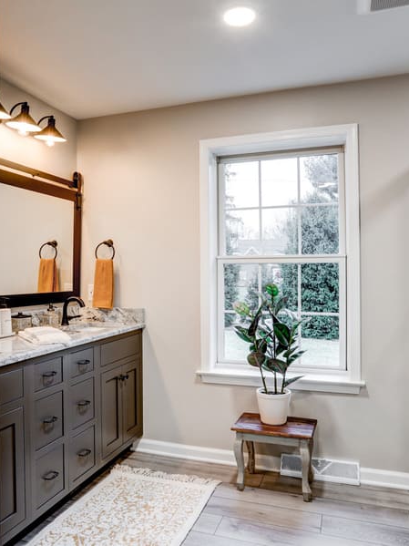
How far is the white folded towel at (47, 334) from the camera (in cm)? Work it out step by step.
Endpoints: (18, 335), (69, 335)
Physical size: about 28.0 cm
Size in pixels = 69 - 18 = 51 px
Focal length: about 450 px
Distance from the camera = focal length * physical size / size in pixels = 450 * 28.0 / 51 = 247.1 cm
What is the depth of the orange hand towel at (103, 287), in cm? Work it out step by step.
Endpoints: (105, 258), (102, 309)
Physical size: about 38.0 cm
Size in pixels = sqrt((105 - 102)^2 + (309 - 258)^2) = 51 px
Distance from the camera = focal length * physical size / size in pixels = 450 * 38.0 / 51 = 335.3 cm
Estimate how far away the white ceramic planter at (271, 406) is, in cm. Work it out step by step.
Endpoints: (273, 393), (273, 425)
Physical size: about 19.8 cm
Size in pixels = 425 - 393 = 32 px
Distance from the camera = focal length * physical size / size in pixels = 450 * 19.8 / 32 = 278.4 cm
